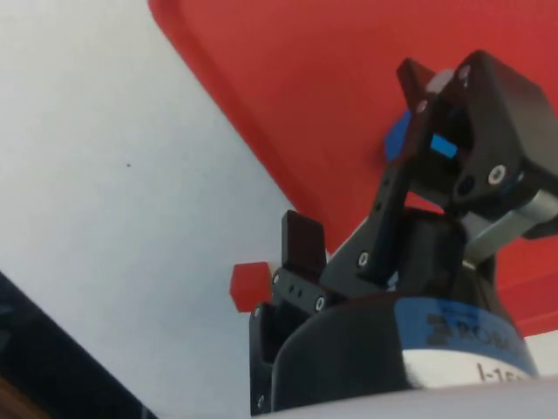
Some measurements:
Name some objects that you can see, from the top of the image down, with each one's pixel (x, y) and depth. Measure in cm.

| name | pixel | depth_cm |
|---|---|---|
| red tray | [310, 86] | 33.3 |
| red cube | [250, 284] | 42.8 |

